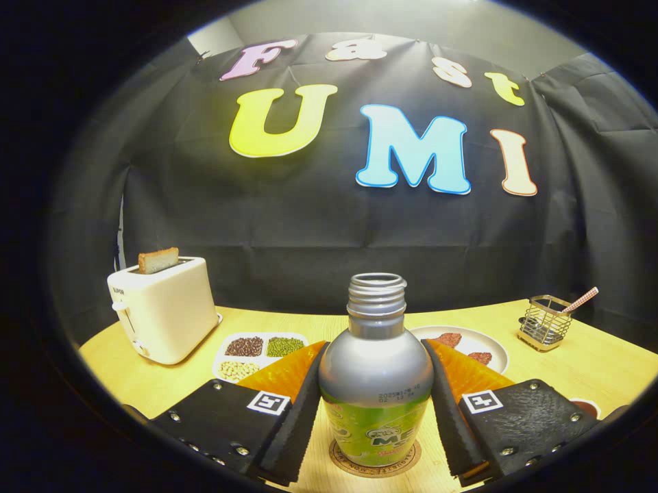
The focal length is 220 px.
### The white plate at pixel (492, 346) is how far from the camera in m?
It's roughly 0.255 m from the lens.

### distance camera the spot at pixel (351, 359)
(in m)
Its depth is about 0.094 m.

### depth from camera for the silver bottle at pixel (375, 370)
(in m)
Depth: 0.086 m.

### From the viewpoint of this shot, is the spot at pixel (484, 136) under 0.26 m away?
No

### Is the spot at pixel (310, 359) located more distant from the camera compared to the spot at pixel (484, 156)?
No

